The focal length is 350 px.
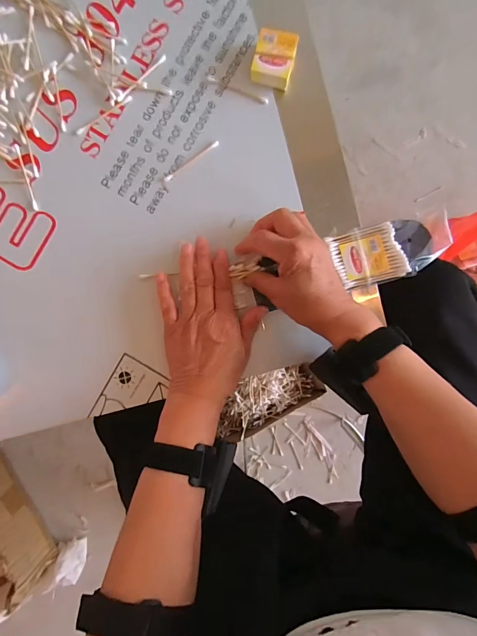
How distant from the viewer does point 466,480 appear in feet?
0.802

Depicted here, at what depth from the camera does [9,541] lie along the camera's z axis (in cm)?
70.6

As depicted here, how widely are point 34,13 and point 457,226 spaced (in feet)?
2.091

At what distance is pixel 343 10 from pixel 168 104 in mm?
772

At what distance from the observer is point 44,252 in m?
0.389

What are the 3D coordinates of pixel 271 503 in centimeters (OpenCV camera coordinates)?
(3.9, 22.1, 42.0)

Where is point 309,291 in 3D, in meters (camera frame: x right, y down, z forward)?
(0.063, -0.024, 0.313)

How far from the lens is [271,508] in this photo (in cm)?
41.8

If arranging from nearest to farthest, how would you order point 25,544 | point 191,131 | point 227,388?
point 227,388
point 191,131
point 25,544

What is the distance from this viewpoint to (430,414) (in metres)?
0.262

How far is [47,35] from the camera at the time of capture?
1.249 ft

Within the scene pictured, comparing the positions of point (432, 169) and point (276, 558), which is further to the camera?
point (432, 169)

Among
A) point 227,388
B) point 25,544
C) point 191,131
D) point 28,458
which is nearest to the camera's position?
point 227,388

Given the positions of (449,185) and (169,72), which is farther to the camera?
(449,185)

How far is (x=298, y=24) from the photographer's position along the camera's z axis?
1.227ft

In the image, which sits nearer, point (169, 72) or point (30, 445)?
point (169, 72)

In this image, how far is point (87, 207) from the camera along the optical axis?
38.7 centimetres

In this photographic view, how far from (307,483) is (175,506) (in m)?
0.625

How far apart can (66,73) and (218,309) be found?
0.307 meters

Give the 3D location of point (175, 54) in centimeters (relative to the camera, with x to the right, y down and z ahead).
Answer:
(-6.9, -28.9, 38.5)

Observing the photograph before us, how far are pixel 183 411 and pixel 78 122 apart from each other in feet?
1.090

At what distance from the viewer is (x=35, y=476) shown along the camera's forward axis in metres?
0.836

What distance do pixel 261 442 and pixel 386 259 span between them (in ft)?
1.962
